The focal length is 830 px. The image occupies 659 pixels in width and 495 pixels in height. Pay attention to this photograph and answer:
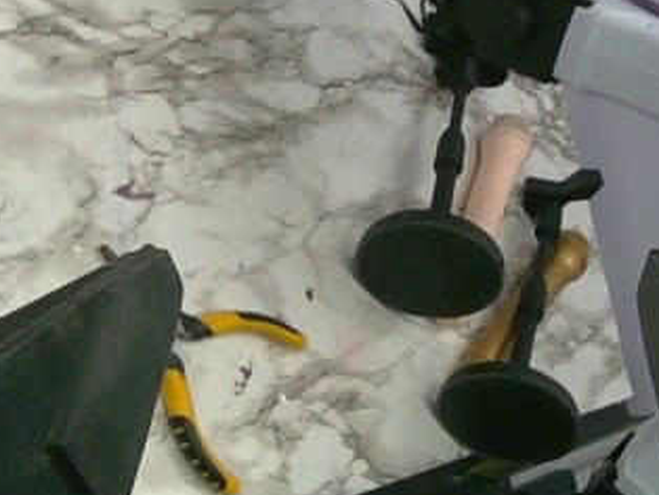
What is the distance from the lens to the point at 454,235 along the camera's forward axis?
565mm

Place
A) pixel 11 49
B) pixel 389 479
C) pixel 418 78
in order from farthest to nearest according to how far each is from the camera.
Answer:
pixel 418 78 → pixel 389 479 → pixel 11 49

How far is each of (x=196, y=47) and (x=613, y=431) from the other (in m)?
0.577

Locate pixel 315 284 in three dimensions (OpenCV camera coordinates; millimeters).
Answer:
(-8, 25, 599)

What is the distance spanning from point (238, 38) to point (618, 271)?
21.45 inches

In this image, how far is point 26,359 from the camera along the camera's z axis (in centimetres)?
10.5

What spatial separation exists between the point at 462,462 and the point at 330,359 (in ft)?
0.520

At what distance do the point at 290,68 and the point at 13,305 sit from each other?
0.277m

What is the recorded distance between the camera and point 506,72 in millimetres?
788

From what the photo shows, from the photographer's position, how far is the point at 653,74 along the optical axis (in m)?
0.452

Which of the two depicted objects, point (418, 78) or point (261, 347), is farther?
point (418, 78)

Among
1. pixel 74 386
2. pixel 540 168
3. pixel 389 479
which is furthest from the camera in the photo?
pixel 540 168

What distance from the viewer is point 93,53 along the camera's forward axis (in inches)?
20.26

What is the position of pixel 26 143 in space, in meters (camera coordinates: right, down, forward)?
(-0.165, -0.058, 0.474)

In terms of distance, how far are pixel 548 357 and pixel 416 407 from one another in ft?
0.667

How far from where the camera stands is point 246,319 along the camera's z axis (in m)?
0.532

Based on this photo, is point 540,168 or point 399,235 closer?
point 399,235

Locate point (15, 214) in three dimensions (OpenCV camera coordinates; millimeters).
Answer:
(-165, -19, 462)

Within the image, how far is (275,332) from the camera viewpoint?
1.795ft

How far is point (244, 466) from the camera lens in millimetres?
527

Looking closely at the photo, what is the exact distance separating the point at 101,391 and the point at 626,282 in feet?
2.873

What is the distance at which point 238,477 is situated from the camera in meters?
0.522

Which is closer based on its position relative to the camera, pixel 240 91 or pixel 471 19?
pixel 471 19
